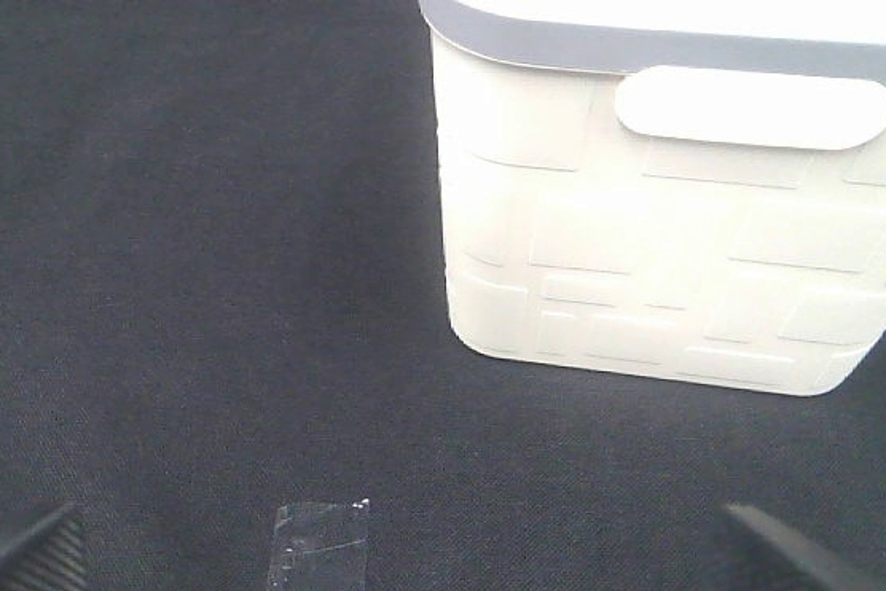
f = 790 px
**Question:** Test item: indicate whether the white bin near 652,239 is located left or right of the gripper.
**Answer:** Looks like right.

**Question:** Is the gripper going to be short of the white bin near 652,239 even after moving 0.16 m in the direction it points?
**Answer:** yes

